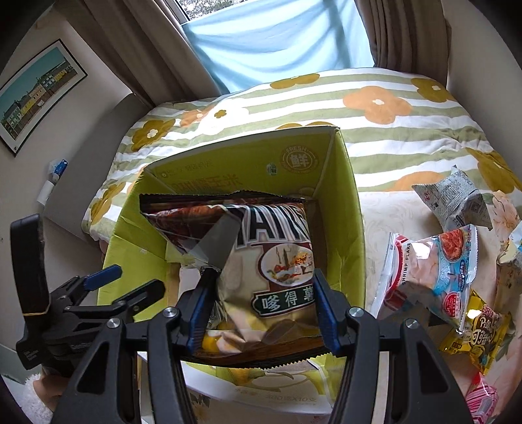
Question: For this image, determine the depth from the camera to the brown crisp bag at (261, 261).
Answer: approximately 3.6 inches

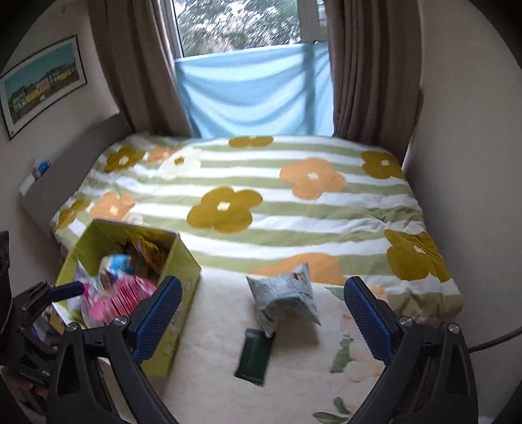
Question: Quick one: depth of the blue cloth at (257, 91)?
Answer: approximately 45.3 inches

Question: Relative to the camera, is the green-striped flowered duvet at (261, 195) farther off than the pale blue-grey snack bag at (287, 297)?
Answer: yes

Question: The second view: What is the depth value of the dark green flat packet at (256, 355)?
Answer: approximately 10.6 inches

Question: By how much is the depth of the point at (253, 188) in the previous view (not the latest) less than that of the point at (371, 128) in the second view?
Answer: 28.2 inches

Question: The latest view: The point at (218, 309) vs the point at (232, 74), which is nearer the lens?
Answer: the point at (218, 309)

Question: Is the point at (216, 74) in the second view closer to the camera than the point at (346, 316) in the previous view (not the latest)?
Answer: no

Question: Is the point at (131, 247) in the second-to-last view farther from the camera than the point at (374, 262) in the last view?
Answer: no

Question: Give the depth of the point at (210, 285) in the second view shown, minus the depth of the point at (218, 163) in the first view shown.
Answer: 4.6 inches

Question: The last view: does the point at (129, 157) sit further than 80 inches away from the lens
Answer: no

